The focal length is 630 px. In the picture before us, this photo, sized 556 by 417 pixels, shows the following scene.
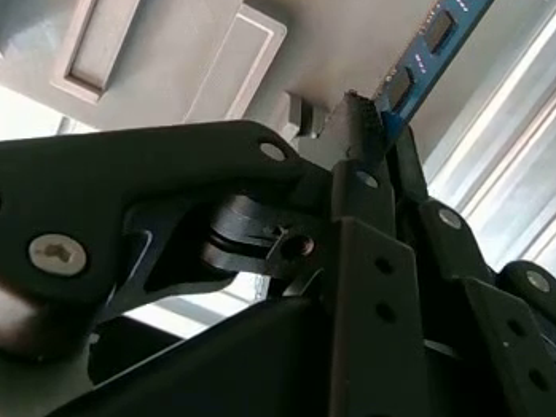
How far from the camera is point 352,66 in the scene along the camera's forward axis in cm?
22.5

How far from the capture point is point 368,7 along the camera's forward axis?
21.3 centimetres

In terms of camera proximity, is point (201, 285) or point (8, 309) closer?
point (8, 309)

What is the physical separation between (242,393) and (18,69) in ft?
0.65

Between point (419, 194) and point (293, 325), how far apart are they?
62mm

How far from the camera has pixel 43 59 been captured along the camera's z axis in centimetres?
23.1

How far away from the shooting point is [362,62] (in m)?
0.22

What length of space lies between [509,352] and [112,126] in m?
0.19

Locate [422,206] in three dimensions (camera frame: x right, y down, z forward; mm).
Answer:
(31, -1, 132)

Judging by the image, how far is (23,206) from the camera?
0.08 meters

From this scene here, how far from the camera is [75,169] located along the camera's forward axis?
93 mm

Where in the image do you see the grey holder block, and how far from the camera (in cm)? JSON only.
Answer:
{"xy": [109, 15], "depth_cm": 21.1}

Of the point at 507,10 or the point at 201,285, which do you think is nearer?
the point at 201,285

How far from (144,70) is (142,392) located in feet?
0.59

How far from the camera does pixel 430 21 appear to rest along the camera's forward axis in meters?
0.17

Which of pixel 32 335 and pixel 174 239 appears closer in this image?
pixel 32 335

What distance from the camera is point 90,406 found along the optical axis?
66 millimetres

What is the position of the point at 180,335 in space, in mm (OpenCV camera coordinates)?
(-46, 60, 308)
